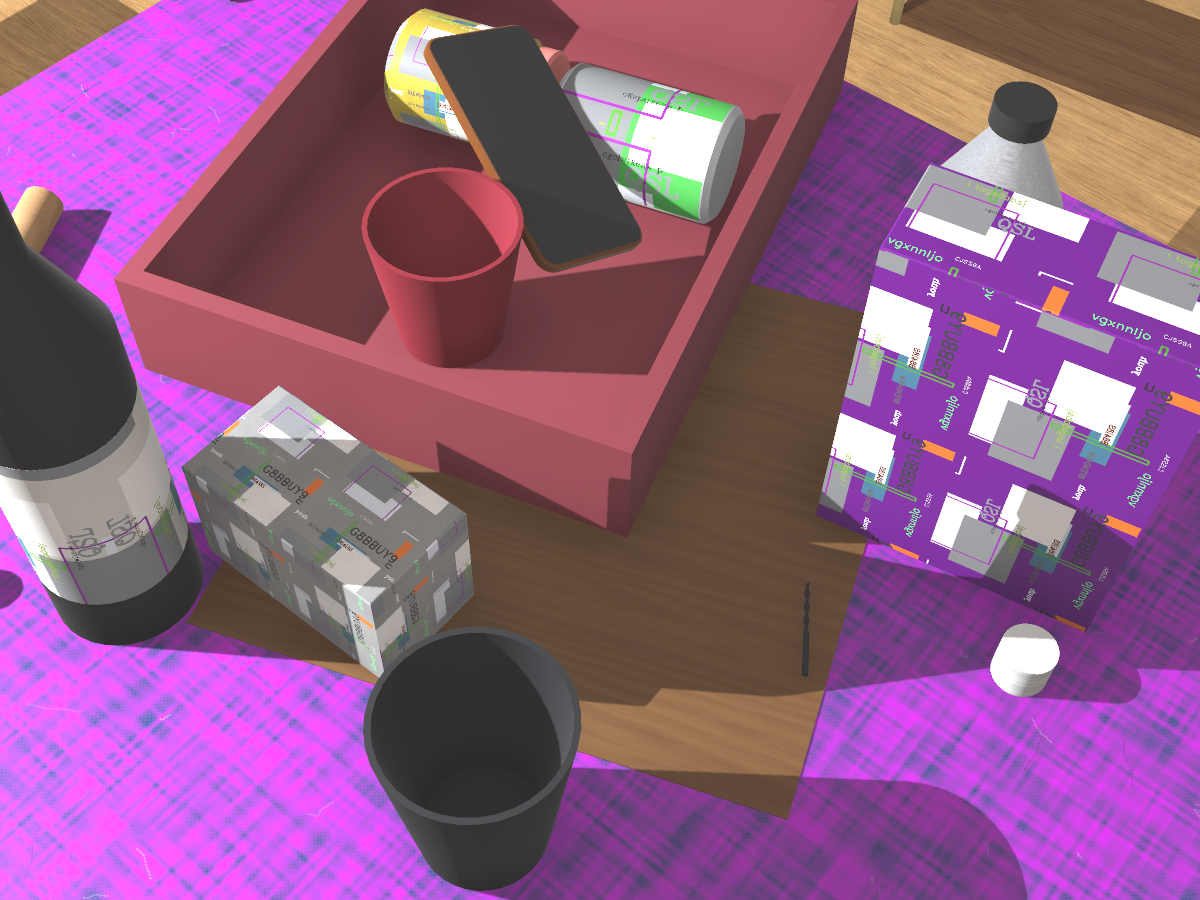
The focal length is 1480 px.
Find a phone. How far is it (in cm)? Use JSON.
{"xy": [533, 145], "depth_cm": 86.0}
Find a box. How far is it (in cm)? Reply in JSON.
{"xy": [332, 529], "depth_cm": 69.9}
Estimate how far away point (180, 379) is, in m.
0.848
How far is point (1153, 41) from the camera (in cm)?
229.3
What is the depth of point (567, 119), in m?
0.880
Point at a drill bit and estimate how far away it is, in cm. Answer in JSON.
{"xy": [806, 633], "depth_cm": 75.4}
